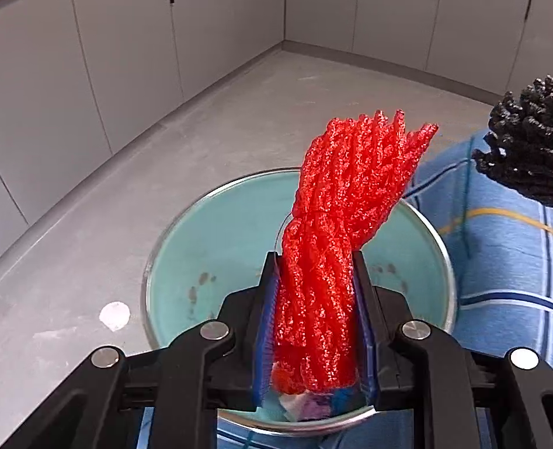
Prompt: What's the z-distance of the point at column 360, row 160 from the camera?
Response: 12.4 cm

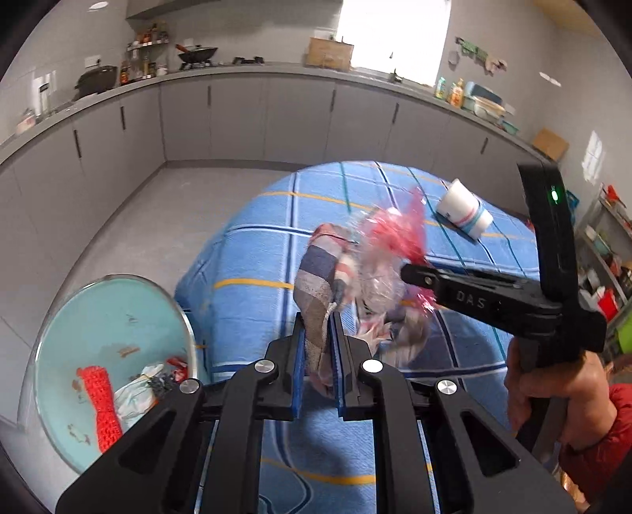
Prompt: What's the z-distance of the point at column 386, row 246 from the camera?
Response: 20.5 cm

